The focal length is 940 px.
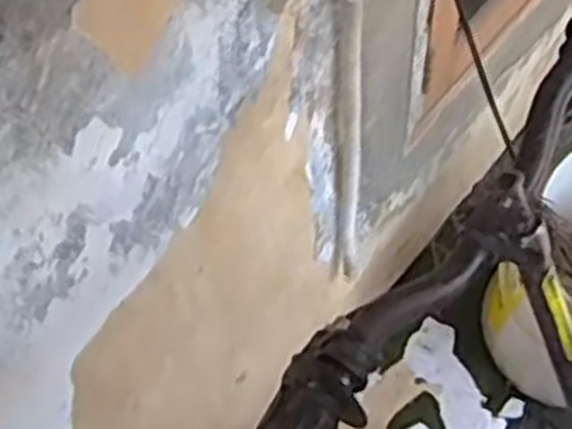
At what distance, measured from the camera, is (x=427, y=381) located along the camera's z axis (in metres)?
1.481

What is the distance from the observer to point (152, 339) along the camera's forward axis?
88.7 cm

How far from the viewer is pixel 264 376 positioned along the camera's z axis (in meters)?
1.190

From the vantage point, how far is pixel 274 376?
1214mm

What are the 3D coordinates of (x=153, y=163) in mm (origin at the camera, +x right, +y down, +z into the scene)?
(-97, -38, 712)

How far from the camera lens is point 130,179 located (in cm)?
69.5

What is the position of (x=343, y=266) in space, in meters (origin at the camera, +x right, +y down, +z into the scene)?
(0.074, 0.065, 1.179)

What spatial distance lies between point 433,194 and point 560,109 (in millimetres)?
800

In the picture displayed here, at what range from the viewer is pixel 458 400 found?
58.27 inches

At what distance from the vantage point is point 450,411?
1.469 m

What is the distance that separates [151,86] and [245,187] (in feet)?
0.833

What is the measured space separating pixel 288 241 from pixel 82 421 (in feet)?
1.017

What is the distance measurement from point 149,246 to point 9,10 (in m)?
0.310

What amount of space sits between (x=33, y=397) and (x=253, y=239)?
276mm

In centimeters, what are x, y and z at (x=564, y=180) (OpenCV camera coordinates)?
(41.8, -5.0, 137.4)

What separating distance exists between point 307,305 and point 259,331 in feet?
0.395

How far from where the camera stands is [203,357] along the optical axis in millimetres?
1027

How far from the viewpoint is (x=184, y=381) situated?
1039 millimetres
